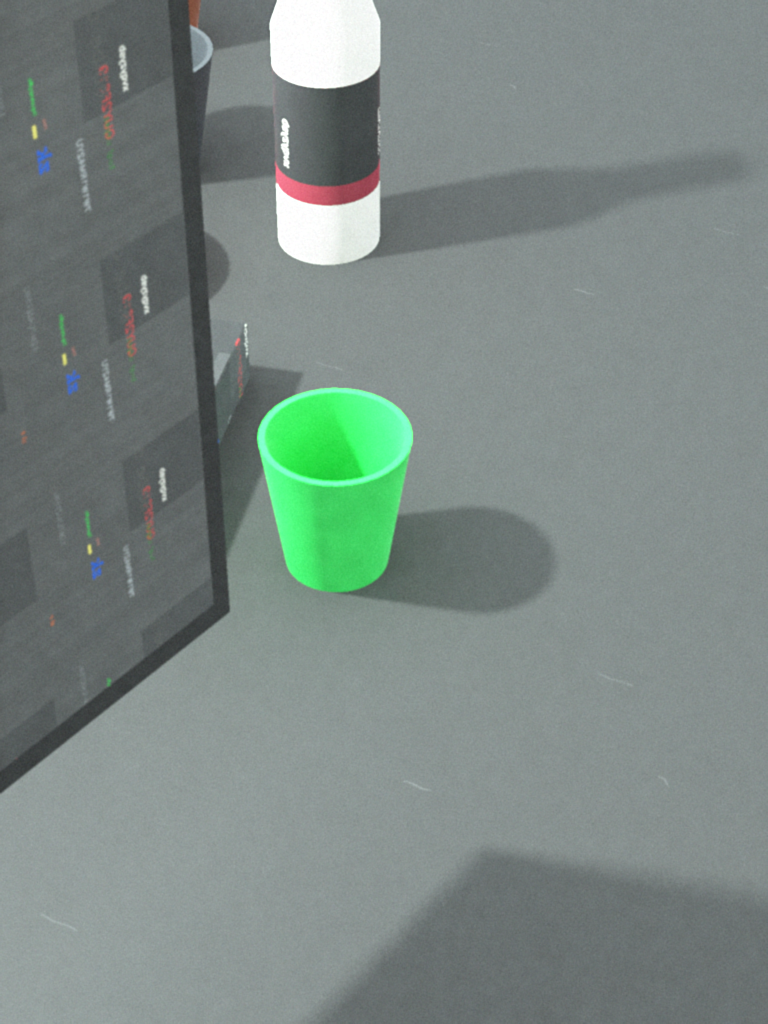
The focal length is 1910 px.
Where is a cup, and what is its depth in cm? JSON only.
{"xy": [335, 515], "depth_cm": 86.6}
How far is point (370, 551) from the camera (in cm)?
89.4
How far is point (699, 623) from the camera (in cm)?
89.4
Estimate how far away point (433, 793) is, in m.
0.816
